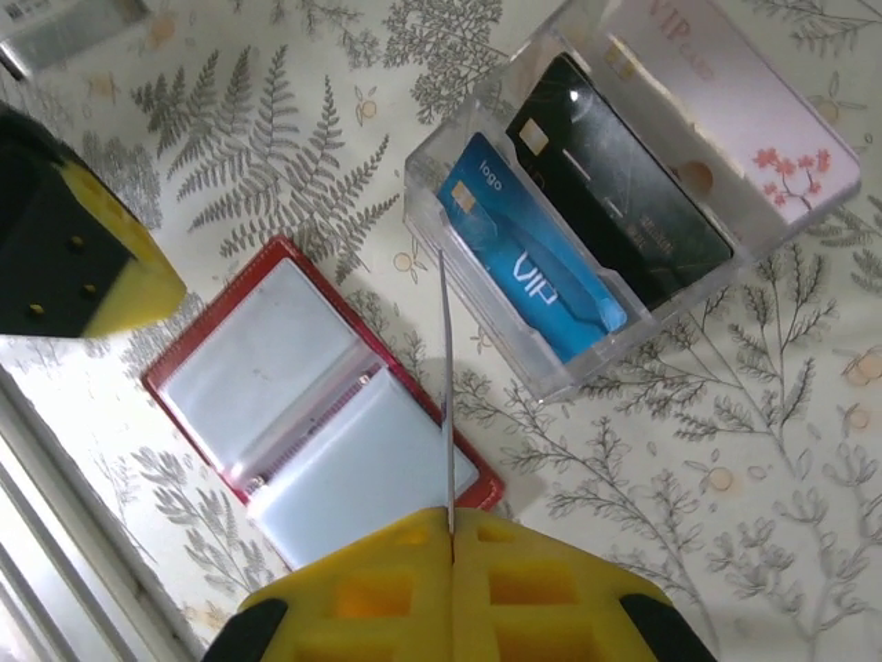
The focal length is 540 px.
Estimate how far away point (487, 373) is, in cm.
23.5
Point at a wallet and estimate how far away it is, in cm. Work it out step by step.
Position in the image: (290, 396)
Opposite edges: (224, 479), (386, 348)
Size in pixels = sqrt((386 - 224)**2 + (479 - 348)**2) = 208 px
Actual size ~ 10.0 cm
Distance = focal length * actual size / size in pixels = 540 * 10.0 / 208 = 26.0 cm
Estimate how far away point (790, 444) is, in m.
0.208
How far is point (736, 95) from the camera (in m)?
0.157
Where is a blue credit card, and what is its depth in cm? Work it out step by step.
Position in the image: (558, 295)
Opposite edges: (455, 164), (596, 343)
Size in pixels = sqrt((596 - 455)**2 + (343 - 164)**2) = 228 px
Actual size ~ 8.4 cm
Distance = focal length * actual size / size in pixels = 540 * 8.4 / 228 = 19.9 cm
